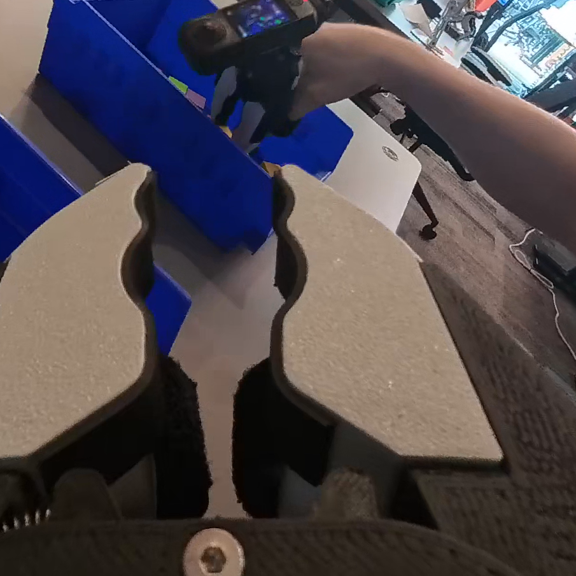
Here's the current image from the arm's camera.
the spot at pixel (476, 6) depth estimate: 3.59 m.
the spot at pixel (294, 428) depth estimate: 0.08 m.
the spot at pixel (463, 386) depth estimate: 0.08 m.
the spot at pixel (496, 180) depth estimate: 0.51 m.
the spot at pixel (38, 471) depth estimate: 0.06 m.
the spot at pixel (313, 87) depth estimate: 0.46 m.
